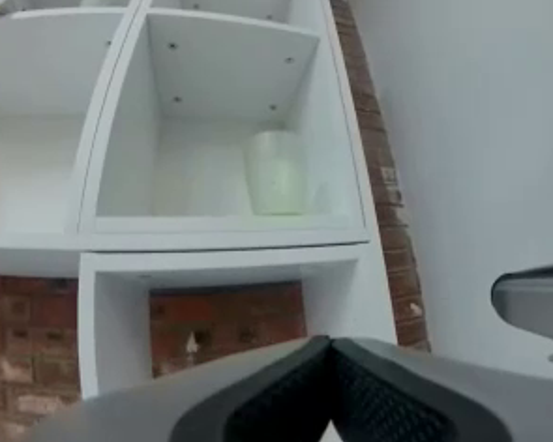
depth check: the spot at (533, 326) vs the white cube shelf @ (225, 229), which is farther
The white cube shelf @ (225, 229) sits farther back.
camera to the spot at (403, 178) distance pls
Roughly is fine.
I'd say 699 millimeters.
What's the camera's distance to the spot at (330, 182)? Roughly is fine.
Its depth is about 355 millimeters.
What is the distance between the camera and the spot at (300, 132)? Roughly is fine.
The spot at (300, 132) sits about 472 millimeters away.
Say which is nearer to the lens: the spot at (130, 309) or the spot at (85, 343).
The spot at (85, 343) is closest.
